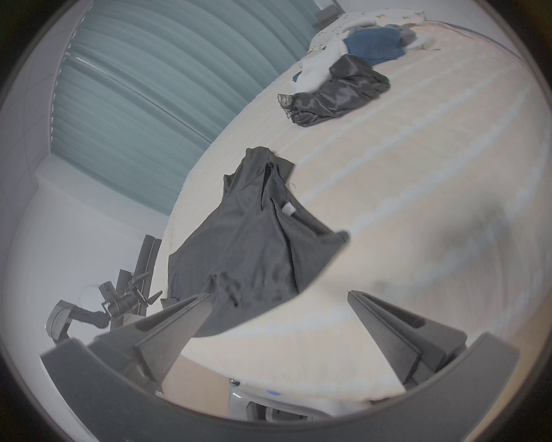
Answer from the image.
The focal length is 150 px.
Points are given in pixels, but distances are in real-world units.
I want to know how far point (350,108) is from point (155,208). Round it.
283 cm
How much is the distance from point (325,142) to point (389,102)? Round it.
14 cm
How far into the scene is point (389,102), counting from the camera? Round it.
17 cm
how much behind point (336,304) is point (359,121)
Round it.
7 cm
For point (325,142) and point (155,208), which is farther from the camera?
point (155,208)
